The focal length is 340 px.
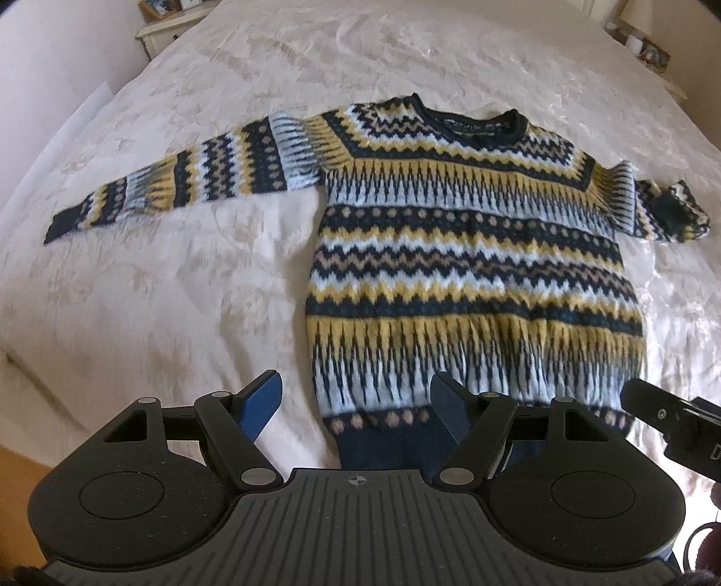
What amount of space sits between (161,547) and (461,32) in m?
0.98

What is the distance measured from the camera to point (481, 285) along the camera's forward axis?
0.32 metres

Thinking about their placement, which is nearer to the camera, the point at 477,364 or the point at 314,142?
the point at 477,364

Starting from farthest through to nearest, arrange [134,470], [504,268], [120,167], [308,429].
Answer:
[120,167]
[504,268]
[308,429]
[134,470]

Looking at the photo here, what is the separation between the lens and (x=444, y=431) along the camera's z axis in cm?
26.0

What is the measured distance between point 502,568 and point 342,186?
38.2 centimetres

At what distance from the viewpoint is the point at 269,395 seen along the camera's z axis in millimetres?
125

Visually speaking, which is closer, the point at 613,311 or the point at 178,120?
the point at 613,311

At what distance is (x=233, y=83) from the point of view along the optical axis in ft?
1.58

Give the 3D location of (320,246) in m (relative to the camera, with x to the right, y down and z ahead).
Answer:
(-0.037, -0.058, 0.334)

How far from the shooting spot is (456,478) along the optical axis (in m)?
0.06

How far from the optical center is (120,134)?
419mm

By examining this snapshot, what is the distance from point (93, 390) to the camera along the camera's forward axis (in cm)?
25.6

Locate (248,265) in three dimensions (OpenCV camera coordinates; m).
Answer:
(-0.113, -0.039, 0.332)

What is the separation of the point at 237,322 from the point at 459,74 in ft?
1.88

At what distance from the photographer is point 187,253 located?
334 millimetres

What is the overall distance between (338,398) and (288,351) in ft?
0.20

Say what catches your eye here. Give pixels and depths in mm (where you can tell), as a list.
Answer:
- wooden floor (16,460)
- knitted sweater (469,253): 337 mm
- cream bedspread (180,293): 312 mm
